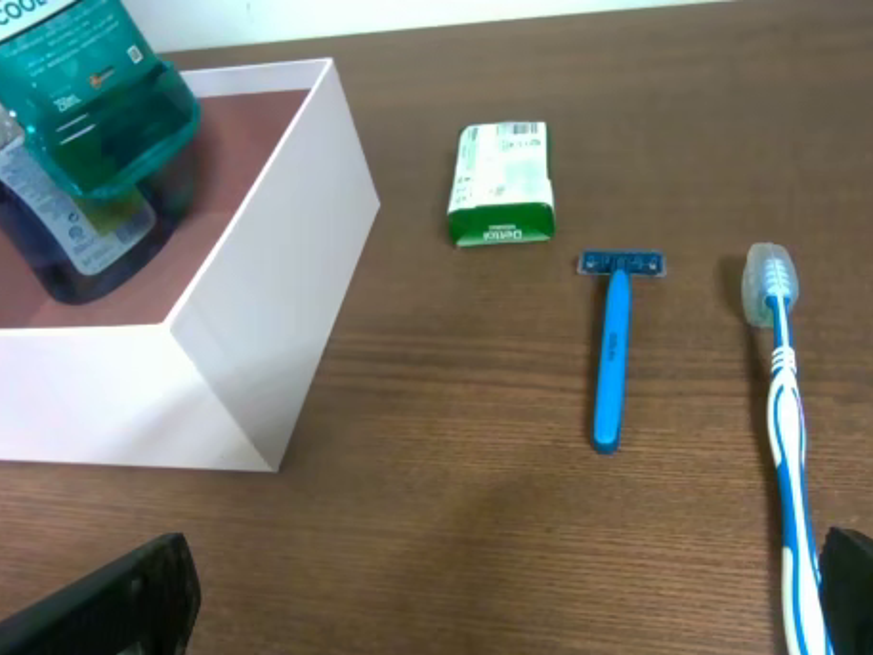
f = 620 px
1. Tell me the along-axis distance from the gripper's tips to the box at (148, 379).
[1] 0.12 m
[2] 0.25 m
[1]
2. Is the box at (148, 379) on the left or right of the gripper as seen in the photo?
[1] left
[2] right
[1]
3. Tell me whether the blue razor at (619, 264) is left or right of the end effector.
[1] right
[2] left
[1]
4. Could you tell me the side and height adjustment to line the gripper up with the mouthwash bottle at (106, 107)?
[1] left by 0.17 m / down by 0.05 m
[2] right by 0.17 m / down by 0.05 m
[3] left by 0.17 m / up by 0.05 m
[4] right by 0.17 m / up by 0.05 m
[3]
5. Depth of the mouthwash bottle at (106, 107) from the viewer?
[1] 0.60 m
[2] 0.13 m
[3] 1.30 m
[4] 0.27 m
[4]
6. Along the gripper's pointing direction, how far is the fingertip plane from the blue-and-white toothbrush at (772, 285)?
[1] 0.34 m
[2] 0.18 m
[2]
7. how far forward must the claw go to be level with the blue razor at (619, 264)
[1] 0.36 m
[2] 0.23 m
[3] 0.92 m
[4] 0.58 m
[2]
8. what sideways move puts the gripper in line with the blue-and-white toothbrush at (772, 285)?
[1] left by 0.12 m
[2] right by 0.12 m
[2]
